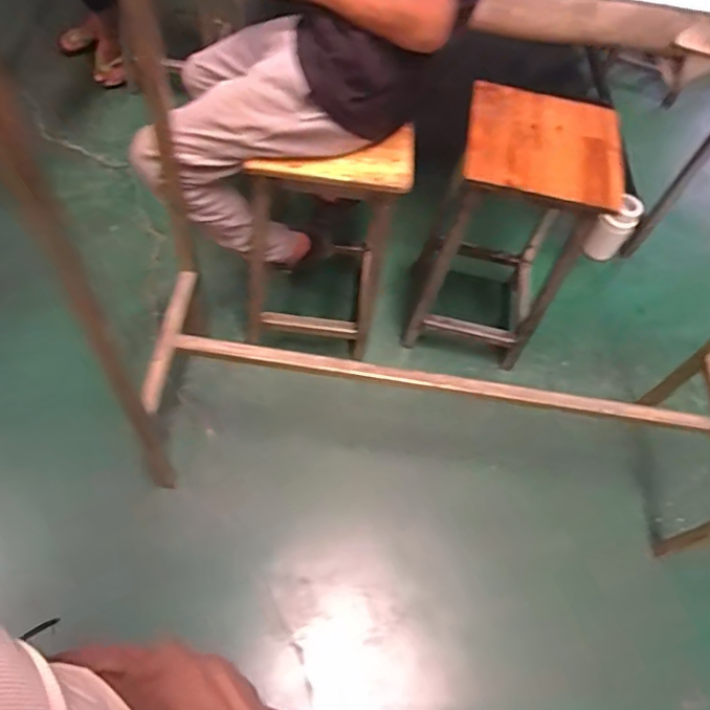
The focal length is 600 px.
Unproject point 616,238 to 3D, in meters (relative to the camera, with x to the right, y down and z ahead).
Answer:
(0.779, -0.348, 1.791)

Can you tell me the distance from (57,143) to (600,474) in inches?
72.29

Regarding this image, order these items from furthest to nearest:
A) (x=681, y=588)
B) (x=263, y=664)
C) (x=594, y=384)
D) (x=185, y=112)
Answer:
1. (x=594, y=384)
2. (x=681, y=588)
3. (x=263, y=664)
4. (x=185, y=112)

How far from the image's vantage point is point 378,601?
1.310m

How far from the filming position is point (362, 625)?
1280 mm

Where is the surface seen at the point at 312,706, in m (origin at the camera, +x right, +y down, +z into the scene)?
(-0.084, 0.700, 1.196)

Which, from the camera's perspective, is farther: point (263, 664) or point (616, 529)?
point (616, 529)

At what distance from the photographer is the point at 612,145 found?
121.0 centimetres

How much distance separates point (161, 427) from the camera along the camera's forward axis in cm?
144.4

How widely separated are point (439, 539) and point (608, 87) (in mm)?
1956

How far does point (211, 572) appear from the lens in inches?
52.48

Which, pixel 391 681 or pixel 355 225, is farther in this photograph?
pixel 355 225

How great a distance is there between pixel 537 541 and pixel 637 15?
115.4cm

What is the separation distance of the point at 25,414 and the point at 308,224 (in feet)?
2.792

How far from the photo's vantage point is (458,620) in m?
1.305

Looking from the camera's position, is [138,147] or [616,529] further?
[616,529]

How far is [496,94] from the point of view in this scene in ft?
4.066

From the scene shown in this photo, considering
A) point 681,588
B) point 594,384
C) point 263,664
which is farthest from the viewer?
point 594,384

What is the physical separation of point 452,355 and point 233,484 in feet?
2.175

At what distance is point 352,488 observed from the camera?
4.710 feet

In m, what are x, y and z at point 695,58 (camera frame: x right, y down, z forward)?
(0.734, -0.639, 1.293)

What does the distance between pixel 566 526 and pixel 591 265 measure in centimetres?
83.9

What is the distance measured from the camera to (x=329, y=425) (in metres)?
1.494
